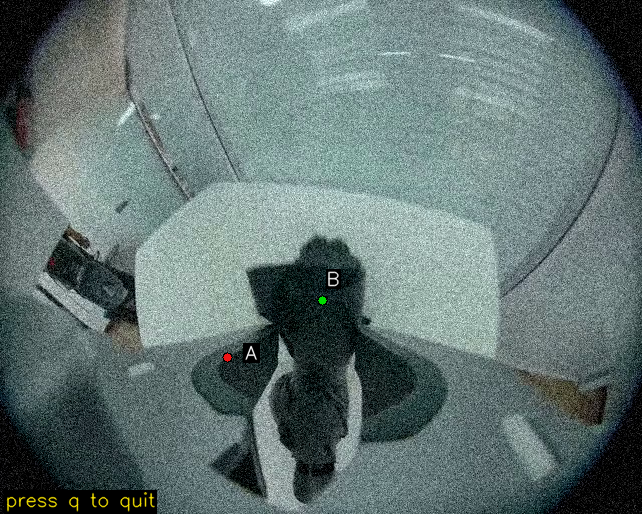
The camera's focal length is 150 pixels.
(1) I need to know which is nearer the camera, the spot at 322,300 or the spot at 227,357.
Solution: the spot at 227,357
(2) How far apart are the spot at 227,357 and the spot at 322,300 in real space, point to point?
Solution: 0.039 m
